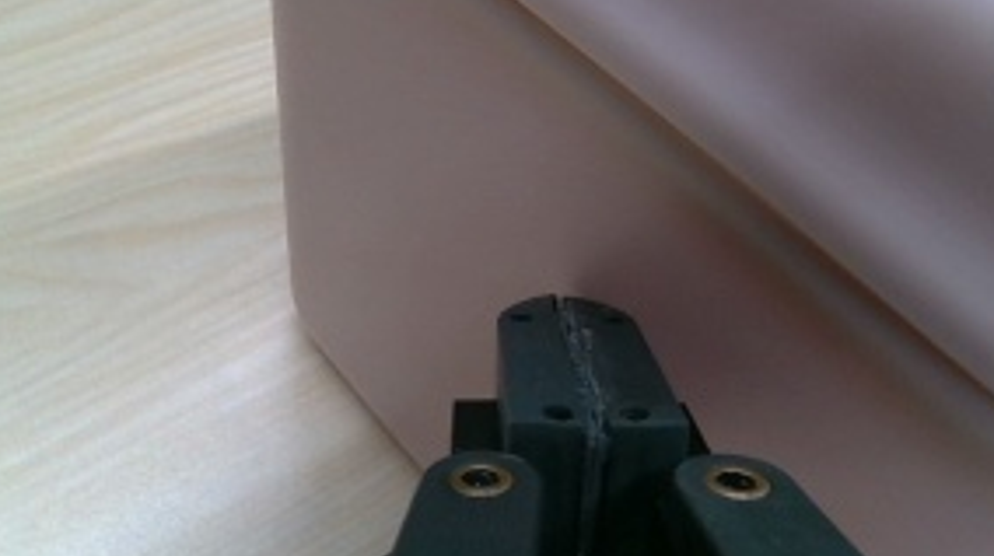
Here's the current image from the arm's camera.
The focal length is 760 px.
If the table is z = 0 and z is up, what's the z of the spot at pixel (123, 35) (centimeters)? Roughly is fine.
~0 centimetres
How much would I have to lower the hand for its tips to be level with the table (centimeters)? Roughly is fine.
~8 centimetres
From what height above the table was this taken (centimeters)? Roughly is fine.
~17 centimetres
